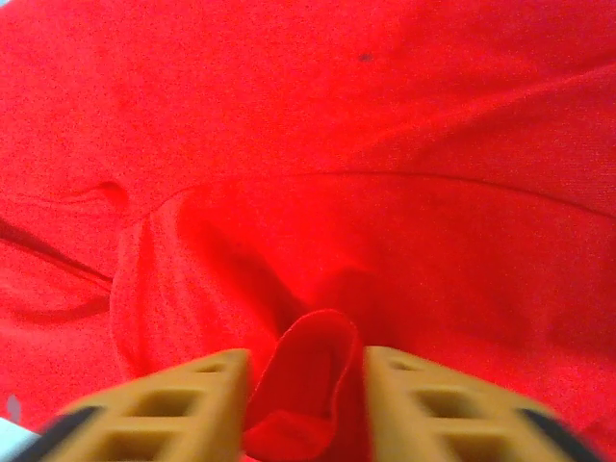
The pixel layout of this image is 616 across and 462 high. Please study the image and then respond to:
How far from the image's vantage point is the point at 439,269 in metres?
0.12

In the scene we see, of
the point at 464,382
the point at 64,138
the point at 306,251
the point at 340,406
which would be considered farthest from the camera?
the point at 64,138

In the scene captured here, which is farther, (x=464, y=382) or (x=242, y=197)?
(x=242, y=197)

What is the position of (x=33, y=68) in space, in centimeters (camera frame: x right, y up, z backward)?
(-14.6, 8.5, -20.1)

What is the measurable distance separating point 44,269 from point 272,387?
167mm

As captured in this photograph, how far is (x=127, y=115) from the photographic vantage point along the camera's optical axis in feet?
0.58

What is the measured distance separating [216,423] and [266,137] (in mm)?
100

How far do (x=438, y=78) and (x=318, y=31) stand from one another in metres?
0.04

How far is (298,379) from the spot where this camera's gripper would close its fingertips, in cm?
2.8

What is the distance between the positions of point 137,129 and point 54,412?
0.18 meters

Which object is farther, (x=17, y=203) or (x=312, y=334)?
(x=17, y=203)

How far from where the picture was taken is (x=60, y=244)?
20.7cm

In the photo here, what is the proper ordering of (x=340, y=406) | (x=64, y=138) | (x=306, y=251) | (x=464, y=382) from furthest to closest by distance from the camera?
1. (x=64, y=138)
2. (x=306, y=251)
3. (x=340, y=406)
4. (x=464, y=382)

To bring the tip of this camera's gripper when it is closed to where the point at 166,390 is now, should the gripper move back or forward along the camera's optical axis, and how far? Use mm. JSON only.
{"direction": "back", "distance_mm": 21}

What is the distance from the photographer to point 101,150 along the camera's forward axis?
0.19 m

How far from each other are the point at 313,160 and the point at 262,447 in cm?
9.0

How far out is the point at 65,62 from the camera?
0.19 meters

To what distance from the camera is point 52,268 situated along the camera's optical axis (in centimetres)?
20.6

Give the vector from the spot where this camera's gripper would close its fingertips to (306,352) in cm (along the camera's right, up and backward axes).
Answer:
(0.0, -0.5, -2.4)

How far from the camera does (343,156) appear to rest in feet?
0.42

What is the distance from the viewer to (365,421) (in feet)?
0.37

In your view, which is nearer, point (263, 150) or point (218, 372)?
point (218, 372)

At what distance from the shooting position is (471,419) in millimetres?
61

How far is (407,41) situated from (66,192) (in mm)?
185

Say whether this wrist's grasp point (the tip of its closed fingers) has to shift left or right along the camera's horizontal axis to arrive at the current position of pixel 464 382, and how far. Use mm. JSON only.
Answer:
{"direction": "right", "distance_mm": 30}

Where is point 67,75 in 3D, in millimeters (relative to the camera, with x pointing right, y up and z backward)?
(-121, 78, -191)

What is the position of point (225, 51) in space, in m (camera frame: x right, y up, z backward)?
(-0.031, 0.068, -0.146)
